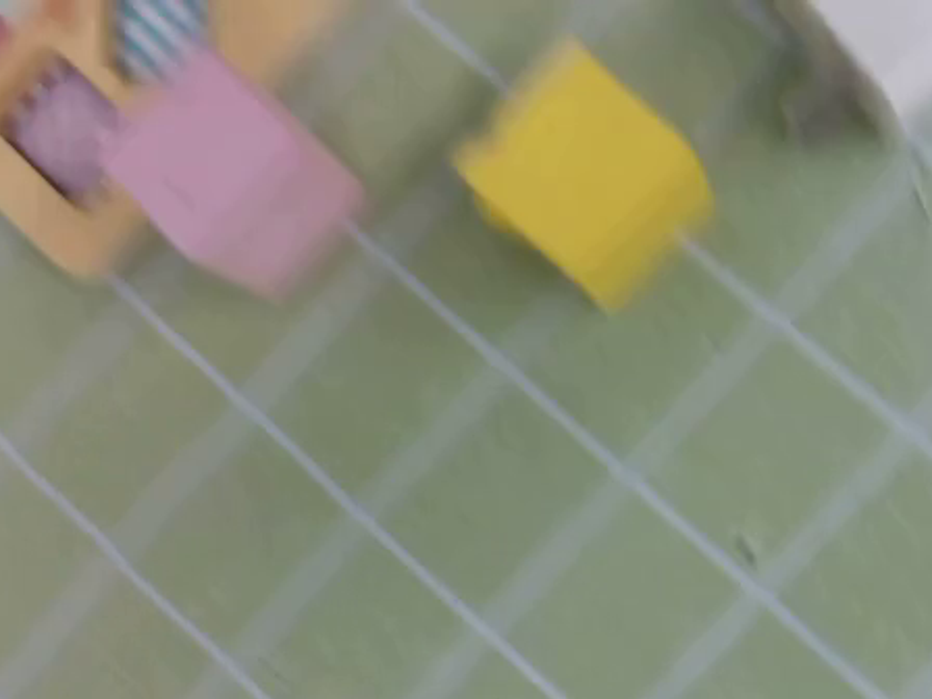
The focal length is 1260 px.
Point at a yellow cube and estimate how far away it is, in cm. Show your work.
Position in the image: (579, 167)
Endpoints: (529, 243), (650, 110)
Span in the image = sqrt((650 - 529)**2 + (243 - 110)**2) = 180 px
True span ~ 3.8 cm
Distance from the camera = focal length * true span / span in the image = 1260 * 3.8 / 180 = 26.6 cm
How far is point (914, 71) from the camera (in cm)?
27.2
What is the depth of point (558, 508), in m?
0.30
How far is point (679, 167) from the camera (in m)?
0.27
